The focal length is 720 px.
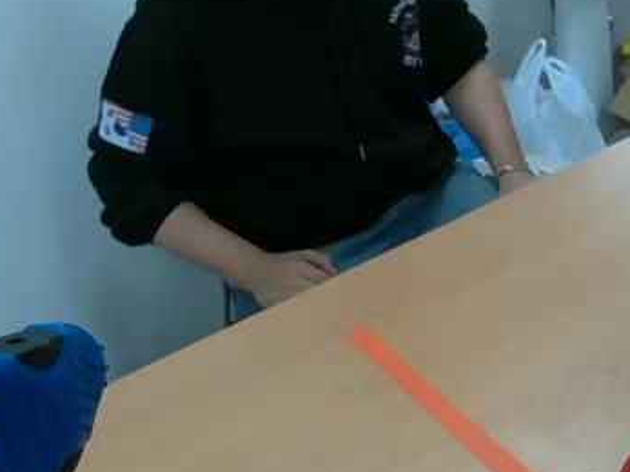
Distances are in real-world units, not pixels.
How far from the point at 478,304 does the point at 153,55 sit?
1.848ft

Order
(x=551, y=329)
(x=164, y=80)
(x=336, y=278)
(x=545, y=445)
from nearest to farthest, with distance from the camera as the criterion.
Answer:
(x=545, y=445) → (x=551, y=329) → (x=336, y=278) → (x=164, y=80)

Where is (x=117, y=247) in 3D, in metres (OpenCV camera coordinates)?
(-0.314, 0.020, 1.145)

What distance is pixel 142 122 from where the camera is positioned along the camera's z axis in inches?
39.33

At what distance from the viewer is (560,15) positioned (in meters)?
2.785

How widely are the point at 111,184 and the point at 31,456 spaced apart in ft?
3.262

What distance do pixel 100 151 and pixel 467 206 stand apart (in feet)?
1.857

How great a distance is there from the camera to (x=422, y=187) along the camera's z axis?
1159mm

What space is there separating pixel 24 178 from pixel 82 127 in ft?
0.370

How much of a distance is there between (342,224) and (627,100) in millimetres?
2019

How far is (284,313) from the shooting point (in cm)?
72.2

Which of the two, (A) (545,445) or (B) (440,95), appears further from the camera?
(B) (440,95)

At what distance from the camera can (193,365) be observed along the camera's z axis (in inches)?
26.75

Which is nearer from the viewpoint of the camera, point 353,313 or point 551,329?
point 551,329

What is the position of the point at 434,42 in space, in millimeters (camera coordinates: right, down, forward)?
(188, -300, 1152)

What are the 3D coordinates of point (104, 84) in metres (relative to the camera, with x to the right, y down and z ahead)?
(-0.288, -0.205, 1.011)

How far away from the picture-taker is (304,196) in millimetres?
1071

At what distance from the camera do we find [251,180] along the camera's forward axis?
1.063m

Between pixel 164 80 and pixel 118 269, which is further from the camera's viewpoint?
pixel 118 269

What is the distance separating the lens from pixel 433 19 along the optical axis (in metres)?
1.130

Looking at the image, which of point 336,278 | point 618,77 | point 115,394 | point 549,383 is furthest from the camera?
point 618,77

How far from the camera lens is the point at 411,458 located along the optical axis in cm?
50.7

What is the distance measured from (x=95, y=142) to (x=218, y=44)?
0.741ft
